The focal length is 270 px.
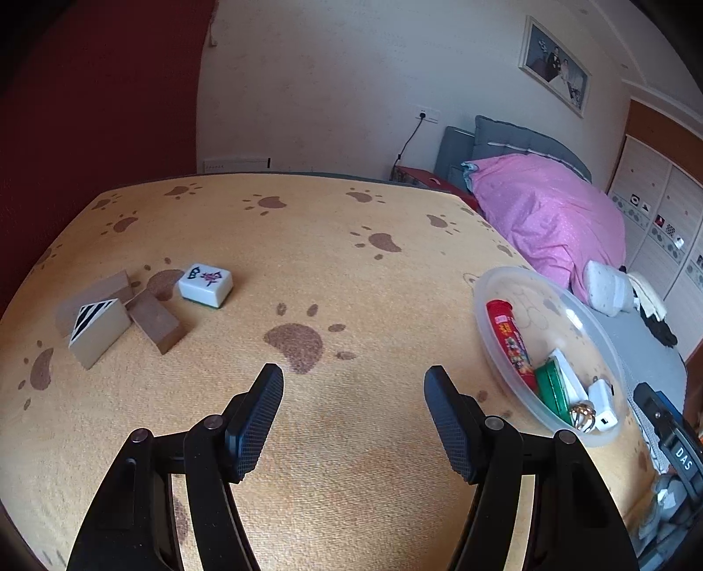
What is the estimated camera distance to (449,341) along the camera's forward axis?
220 millimetres

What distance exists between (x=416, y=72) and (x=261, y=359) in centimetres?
179.4

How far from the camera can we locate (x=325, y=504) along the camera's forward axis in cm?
11.4

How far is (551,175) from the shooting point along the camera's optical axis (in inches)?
44.32

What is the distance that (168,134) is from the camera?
2.390 ft

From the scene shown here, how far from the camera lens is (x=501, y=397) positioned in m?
0.184

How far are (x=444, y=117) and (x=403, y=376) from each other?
1843 mm

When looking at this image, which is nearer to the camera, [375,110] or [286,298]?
[286,298]

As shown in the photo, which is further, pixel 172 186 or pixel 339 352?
pixel 172 186

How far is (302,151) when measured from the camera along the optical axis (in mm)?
1403

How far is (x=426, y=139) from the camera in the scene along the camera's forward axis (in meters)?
1.506

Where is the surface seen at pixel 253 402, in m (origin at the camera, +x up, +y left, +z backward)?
(-0.035, 0.034, -0.083)

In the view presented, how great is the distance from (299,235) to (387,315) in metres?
0.139

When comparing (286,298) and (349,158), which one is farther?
(349,158)

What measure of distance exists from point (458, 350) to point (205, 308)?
0.695 ft

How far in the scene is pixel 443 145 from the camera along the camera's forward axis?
60.40 inches

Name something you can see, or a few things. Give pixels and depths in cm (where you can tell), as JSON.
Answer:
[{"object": "paw-print tablecloth", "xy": [333, 263], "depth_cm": 26.8}, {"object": "white mahjong tile", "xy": [206, 284], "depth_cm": 18.8}, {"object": "bowl", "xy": [505, 281]}]

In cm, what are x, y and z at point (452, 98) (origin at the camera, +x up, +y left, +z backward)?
(131.3, -66.1, -132.9)
